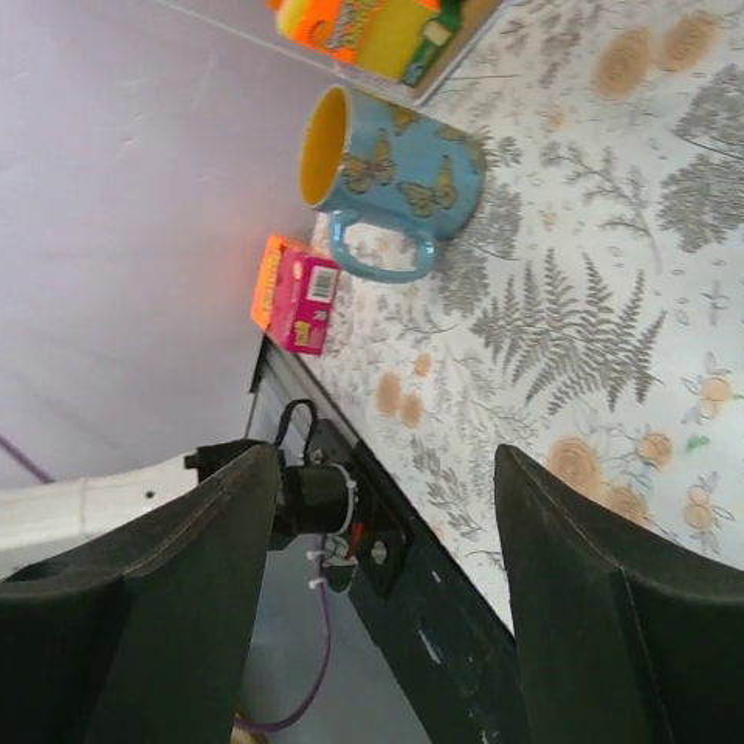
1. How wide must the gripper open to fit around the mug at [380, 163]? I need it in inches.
5.1
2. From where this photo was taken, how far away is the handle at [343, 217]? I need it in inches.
16.6
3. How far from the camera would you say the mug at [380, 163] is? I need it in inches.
15.8
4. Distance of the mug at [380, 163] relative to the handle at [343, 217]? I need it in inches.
1.8
